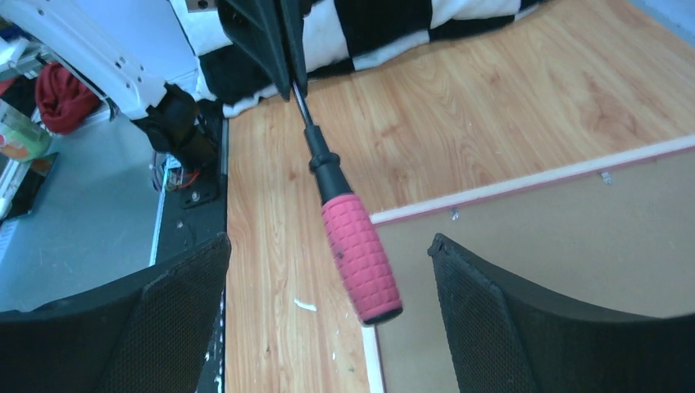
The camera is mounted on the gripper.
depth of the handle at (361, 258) 14.0cm
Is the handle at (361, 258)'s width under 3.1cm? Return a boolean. true
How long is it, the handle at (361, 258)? 5.4cm
